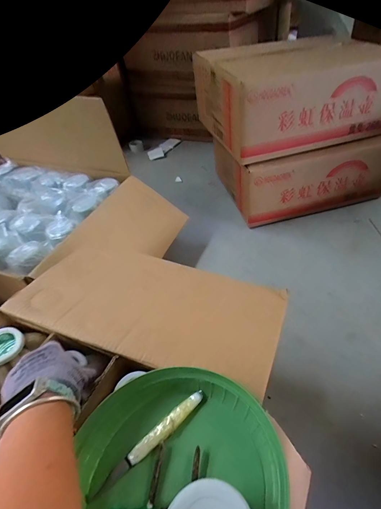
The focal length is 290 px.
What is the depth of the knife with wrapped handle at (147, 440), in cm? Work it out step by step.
Endpoints: (89, 501), (202, 392)
Real size ≈ 19.1 cm
Apparent size = √((202 − 89)² + (501 − 392)²) = 157 px
Depth = focal length × real size / apparent size = 290 × 19.1 / 157 = 35.3 cm
